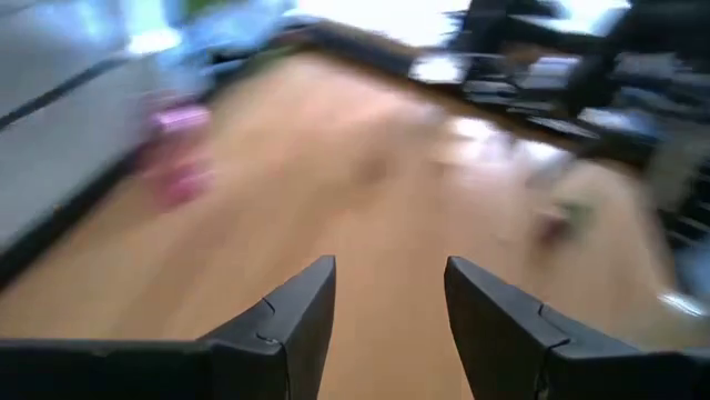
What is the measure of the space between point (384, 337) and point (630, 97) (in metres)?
0.333

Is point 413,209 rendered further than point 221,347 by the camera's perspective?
Yes

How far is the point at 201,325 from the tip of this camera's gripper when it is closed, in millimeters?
289

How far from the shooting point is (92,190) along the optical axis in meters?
0.381

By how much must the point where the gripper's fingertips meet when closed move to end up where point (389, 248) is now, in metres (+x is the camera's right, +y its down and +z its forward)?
(0.028, 0.035, 0.324)

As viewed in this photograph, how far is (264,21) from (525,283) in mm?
630

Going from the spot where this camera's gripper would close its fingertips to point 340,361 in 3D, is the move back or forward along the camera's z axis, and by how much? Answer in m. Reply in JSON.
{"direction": "forward", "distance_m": 0.230}

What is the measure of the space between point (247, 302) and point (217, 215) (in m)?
0.115

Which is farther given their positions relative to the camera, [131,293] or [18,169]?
[18,169]

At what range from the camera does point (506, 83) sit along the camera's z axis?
2.100 feet

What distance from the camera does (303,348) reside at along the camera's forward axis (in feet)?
0.219

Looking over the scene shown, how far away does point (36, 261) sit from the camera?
1.100 feet

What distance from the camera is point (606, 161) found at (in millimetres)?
650

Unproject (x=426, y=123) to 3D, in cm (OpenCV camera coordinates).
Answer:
(11.6, -13.5, 60.9)

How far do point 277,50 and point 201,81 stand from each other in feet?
0.548

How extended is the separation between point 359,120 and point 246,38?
0.833ft

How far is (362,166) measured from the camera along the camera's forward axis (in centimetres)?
51.3

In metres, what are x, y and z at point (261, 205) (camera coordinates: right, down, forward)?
(-0.117, 0.002, 0.434)

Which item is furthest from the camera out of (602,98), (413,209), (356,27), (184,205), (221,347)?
(356,27)

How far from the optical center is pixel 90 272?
340 millimetres

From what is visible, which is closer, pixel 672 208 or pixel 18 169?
pixel 18 169

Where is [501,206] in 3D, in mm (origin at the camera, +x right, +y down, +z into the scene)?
(209, 4, 522)

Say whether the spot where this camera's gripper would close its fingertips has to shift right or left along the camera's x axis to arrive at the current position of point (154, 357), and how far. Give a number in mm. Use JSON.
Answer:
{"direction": "left", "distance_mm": 30}

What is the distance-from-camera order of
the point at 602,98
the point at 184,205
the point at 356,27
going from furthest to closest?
the point at 356,27, the point at 184,205, the point at 602,98

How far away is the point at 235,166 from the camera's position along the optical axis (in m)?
0.465

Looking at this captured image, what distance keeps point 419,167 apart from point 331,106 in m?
0.179

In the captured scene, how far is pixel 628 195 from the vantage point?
60.0cm
